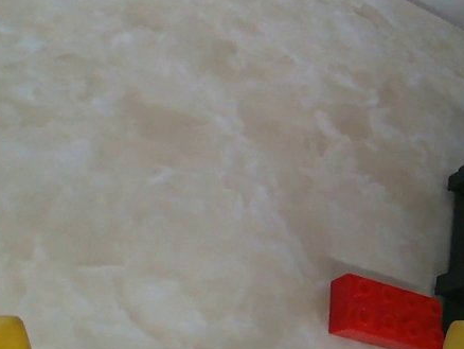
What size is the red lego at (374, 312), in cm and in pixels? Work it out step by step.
Real size ≈ 6.5 cm
Edge pixels: (331, 301), (440, 330)
Size in the image = √((440 − 331)² + (330 − 301)²) = 113 px
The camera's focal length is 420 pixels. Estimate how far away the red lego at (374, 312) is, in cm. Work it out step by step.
Depth = focal length × real size / size in the image = 420 × 6.5 / 113 = 24.2 cm
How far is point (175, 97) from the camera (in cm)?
27.6
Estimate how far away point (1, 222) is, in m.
0.204
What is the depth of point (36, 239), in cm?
20.6
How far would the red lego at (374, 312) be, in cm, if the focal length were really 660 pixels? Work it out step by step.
Depth = focal length × real size / size in the image = 660 × 6.5 / 113 = 38.0 cm
